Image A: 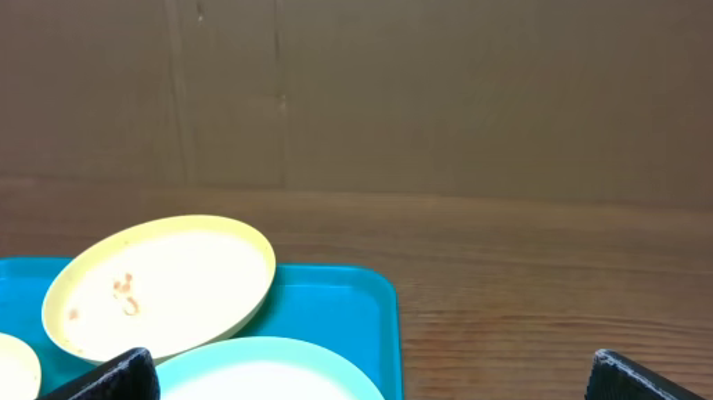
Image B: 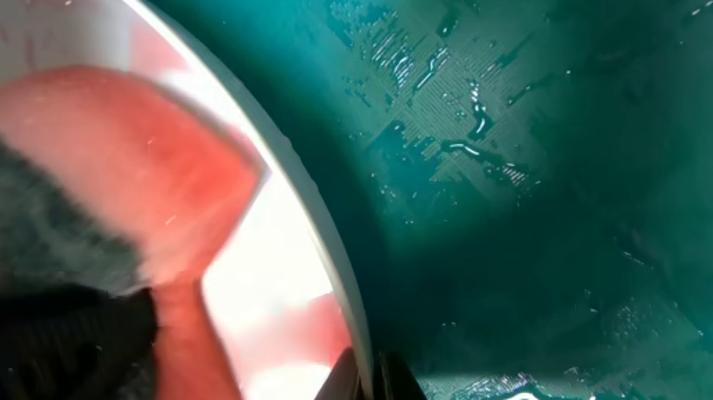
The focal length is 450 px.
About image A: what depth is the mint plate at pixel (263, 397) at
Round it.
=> Around 0.30 meters
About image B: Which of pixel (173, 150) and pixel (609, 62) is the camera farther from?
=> Pixel (173, 150)
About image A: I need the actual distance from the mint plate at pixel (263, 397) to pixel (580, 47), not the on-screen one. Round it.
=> Around 0.50 meters
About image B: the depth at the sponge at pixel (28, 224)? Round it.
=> Around 0.08 meters
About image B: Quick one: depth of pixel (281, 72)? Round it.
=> Around 0.09 meters
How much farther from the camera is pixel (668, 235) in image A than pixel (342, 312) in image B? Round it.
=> 0.42 meters
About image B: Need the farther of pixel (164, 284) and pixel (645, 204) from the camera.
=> Pixel (164, 284)
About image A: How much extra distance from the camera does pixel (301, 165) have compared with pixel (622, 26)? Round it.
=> Around 0.14 meters
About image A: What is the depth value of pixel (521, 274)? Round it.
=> Around 0.44 meters
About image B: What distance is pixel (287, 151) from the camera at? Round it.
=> Around 0.09 meters
